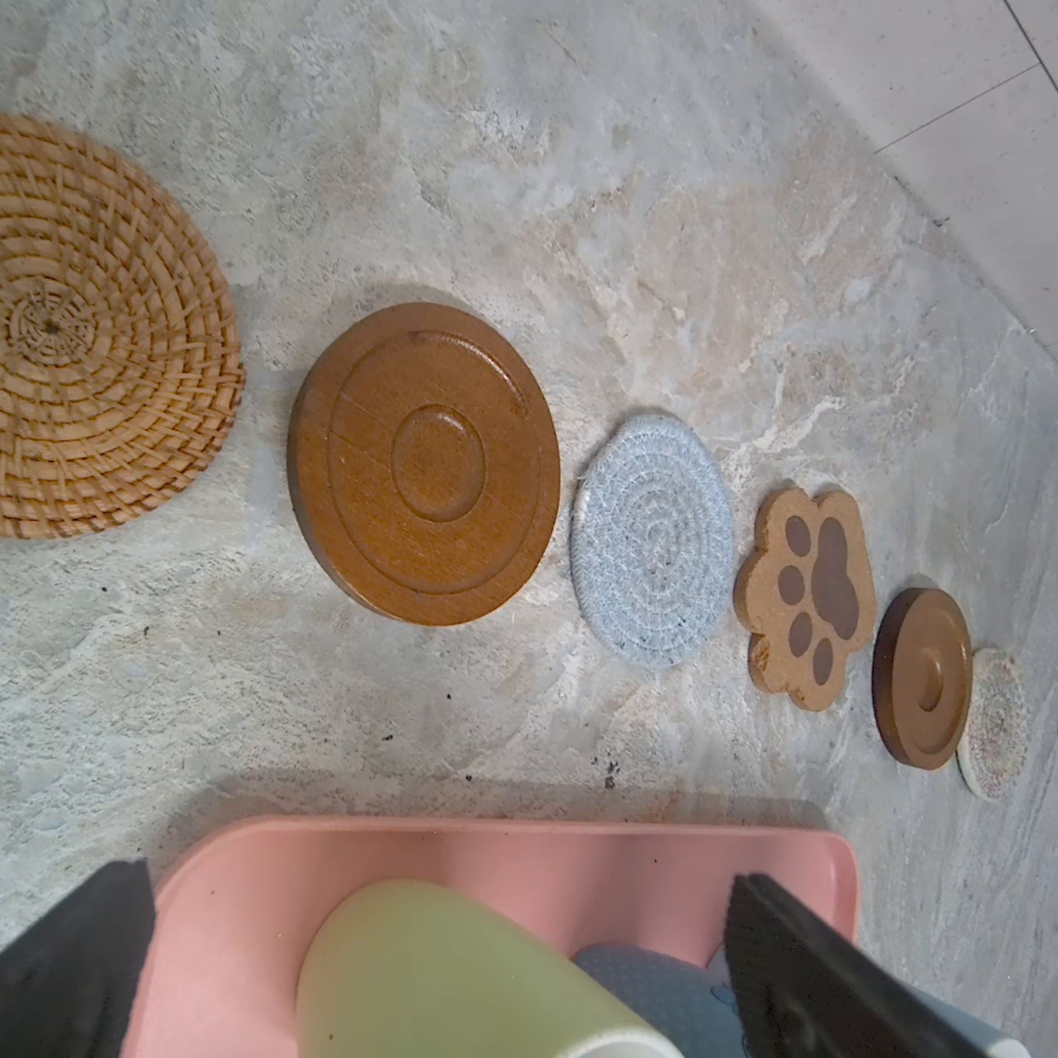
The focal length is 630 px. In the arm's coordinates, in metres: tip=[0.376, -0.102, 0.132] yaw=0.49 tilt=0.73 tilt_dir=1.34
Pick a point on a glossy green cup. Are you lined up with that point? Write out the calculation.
Glossy green cup: at (424, 978)
Where the gripper would land if it went straight down: (237, 723)
Offset right in the image ≈ 0.032 m
Offset up in the image ≈ -0.051 m
Image right, in the arm's axes = (cos(yaw), sin(yaw)) = (cos(0.49), sin(0.49)) = (0.882, 0.471)
Image up, in the arm's axes = (-sin(yaw), cos(yaw)) = (-0.471, 0.882)
Move = offset right × image right + offset up × image up = 0.032 × (0.882, 0.471) + (-0.051) × (-0.471, 0.882) = (0.052, -0.030) m
Target = tip + move = (0.376, -0.102) + (0.052, -0.030) = (0.428, -0.132) m
Distance to move = √(0.052² + (-0.030)²) = 0.060 m
Lined up (within 0.02 m)? 0.060 ≥ 0.02, so no
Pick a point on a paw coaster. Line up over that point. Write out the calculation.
Paw coaster: at (803, 593)
Where the gripper would land if it went straight down: (237, 723)
Offset right in the image ≈ 0.306 m
Offset up in the image ≈ 0.032 m
Image right, in the arm's axes = (cos(yaw), sin(yaw)) = (cos(0.49), sin(0.49)) = (0.882, 0.471)
Image up, in the arm's axes = (-sin(yaw), cos(yaw)) = (-0.471, 0.882)
Move = offset right × image right + offset up × image up = 0.306 × (0.882, 0.471) + 0.032 × (-0.471, 0.882) = (0.255, 0.172) m
Target = tip + move = (0.376, -0.102) + (0.255, 0.172) = (0.631, 0.070) m
Distance to move = √(0.255² + 0.172²) = 0.308 m
Lined up before the move (within 0.02 m)? 0.308 ≥ 0.02, so no
